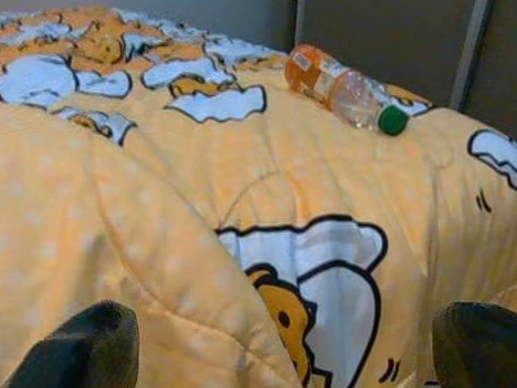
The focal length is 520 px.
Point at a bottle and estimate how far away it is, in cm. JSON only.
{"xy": [316, 76], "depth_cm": 63.0}
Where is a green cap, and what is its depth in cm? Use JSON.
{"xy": [393, 118], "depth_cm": 57.4}
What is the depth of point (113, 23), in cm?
103.7
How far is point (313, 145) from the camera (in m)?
0.52
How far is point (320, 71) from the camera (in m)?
0.63
